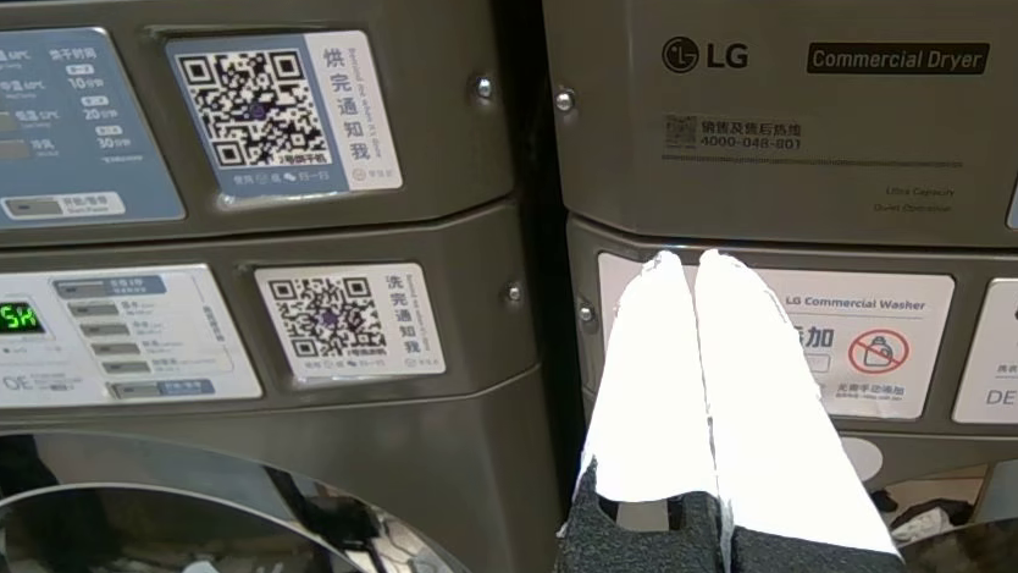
Query: From the camera's view, does the red prohibition sign sit to the right or to the left of the QR sticker?
Result: Right
Query: Is the QR sticker too wide for a parallel gripper with a 10 centimeters stroke?
Result: No
Query: With the red prohibition sign as the fixed target, is the QR sticker moved down or up in the image?
Result: Down
